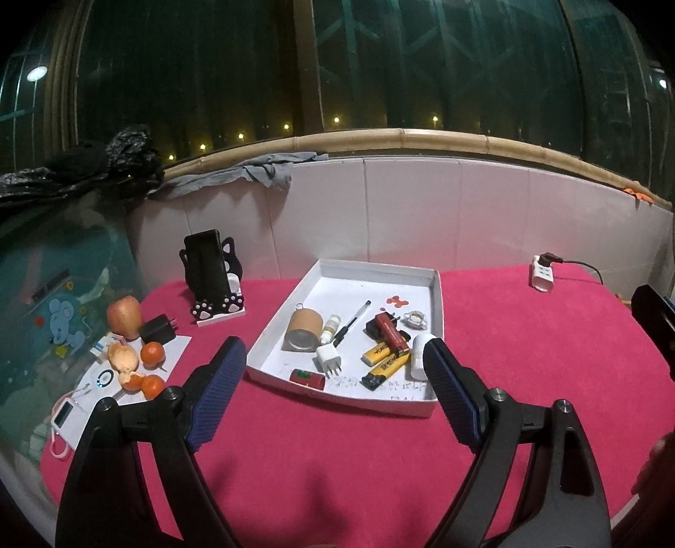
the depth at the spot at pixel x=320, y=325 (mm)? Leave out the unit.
381
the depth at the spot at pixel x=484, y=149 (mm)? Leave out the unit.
460
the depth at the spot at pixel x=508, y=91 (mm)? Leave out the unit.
512
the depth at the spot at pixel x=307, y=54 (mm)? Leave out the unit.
423
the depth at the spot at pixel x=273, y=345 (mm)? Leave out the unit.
389
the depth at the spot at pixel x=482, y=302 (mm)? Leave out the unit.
440
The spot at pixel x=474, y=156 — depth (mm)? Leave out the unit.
474
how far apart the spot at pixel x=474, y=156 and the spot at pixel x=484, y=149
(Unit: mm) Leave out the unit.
31
